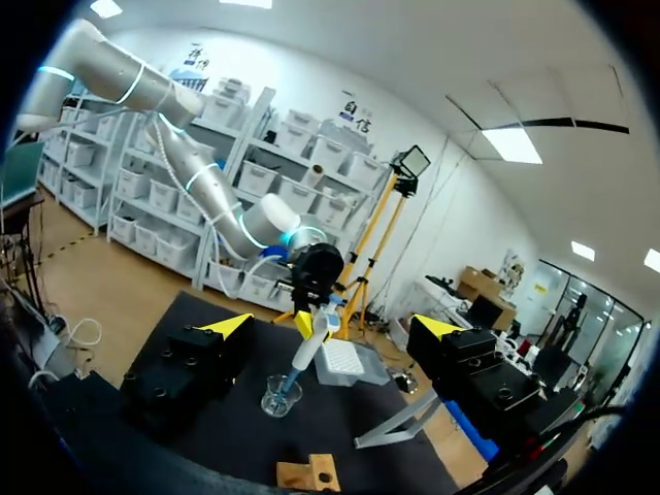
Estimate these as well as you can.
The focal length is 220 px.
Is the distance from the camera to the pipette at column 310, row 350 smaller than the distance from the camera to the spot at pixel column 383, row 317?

Yes.

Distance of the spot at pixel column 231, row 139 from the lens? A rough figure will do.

From the lens, the spot at pixel column 231, row 139 is about 177 centimetres away.

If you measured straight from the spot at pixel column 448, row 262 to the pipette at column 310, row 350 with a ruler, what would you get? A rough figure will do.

Measured in 3D, the distance from the spot at pixel column 448, row 262 to the pipette at column 310, row 350 is 305 centimetres.

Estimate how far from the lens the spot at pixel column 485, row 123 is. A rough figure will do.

The spot at pixel column 485, row 123 is at a depth of 161 centimetres.

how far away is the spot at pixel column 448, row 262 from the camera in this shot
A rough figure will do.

The spot at pixel column 448, row 262 is at a depth of 283 centimetres.

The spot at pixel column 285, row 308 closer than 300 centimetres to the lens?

Yes.

